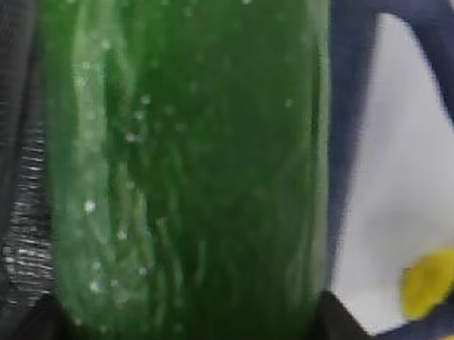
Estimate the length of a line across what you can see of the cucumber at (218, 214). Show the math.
Actual size ~ 3.8 cm
Edges: (53, 221), (326, 210)
Size in pixels = sqrt((326 - 53)**2 + (221 - 210)**2) = 273 px
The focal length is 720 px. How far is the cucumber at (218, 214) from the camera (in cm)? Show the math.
Distance = focal length * actual size / size in pixels = 720 * 3.8 / 273 = 10.0 cm
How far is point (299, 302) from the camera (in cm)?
10.1
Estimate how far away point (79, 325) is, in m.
0.101
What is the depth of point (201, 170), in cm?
9.2
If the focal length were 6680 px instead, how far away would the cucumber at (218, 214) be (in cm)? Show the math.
Distance = focal length * actual size / size in pixels = 6680 * 3.8 / 273 = 93.0 cm
